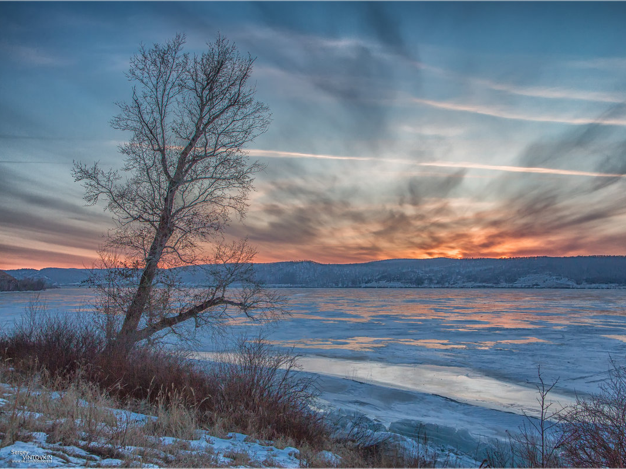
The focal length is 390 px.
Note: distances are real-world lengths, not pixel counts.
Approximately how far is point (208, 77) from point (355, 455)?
1320cm

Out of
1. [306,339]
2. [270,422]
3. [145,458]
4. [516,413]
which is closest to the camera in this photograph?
[145,458]

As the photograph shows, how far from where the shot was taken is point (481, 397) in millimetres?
12530

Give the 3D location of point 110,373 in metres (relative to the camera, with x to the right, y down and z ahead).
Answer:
(-4.76, 3.27, 9.23)

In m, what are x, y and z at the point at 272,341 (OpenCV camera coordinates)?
(-2.29, 6.11, 22.09)

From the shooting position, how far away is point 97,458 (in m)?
4.62

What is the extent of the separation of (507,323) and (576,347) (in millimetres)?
12368

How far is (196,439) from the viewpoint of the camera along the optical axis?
6.30 m

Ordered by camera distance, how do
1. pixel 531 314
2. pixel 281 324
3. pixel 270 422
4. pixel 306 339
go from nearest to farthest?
pixel 270 422
pixel 306 339
pixel 281 324
pixel 531 314

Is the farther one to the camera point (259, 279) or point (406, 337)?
point (406, 337)

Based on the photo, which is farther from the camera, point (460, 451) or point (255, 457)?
point (460, 451)

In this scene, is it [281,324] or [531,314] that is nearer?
[281,324]

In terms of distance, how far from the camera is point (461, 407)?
1154 cm

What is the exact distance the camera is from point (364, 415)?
10.7 meters

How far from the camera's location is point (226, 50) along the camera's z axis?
1458 cm

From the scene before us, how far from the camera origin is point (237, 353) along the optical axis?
51.6 feet

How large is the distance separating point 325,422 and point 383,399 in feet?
11.8

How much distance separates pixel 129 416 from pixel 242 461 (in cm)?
223

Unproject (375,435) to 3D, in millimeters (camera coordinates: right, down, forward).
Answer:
(1480, 4738, 9022)

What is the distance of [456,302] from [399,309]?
2317cm

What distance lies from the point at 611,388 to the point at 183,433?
43.9 ft

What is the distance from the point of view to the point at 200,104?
1459cm

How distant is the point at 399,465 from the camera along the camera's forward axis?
7173 millimetres
